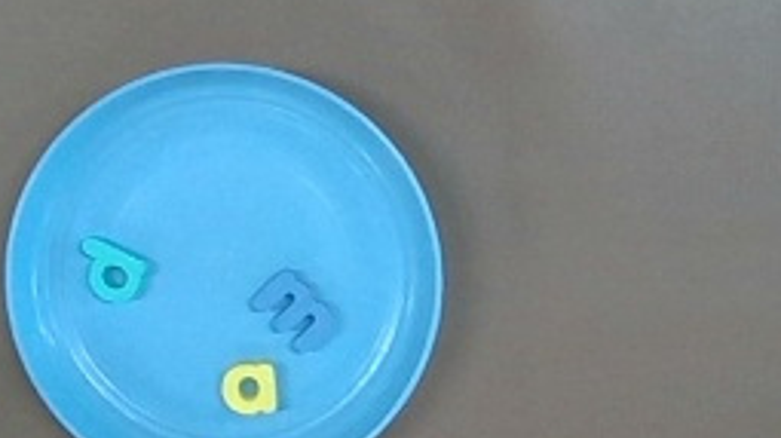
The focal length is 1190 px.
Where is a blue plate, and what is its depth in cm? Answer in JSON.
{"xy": [225, 274], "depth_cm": 55.9}
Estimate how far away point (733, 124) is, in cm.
55.7
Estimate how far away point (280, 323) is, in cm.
56.1
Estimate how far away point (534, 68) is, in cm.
55.3
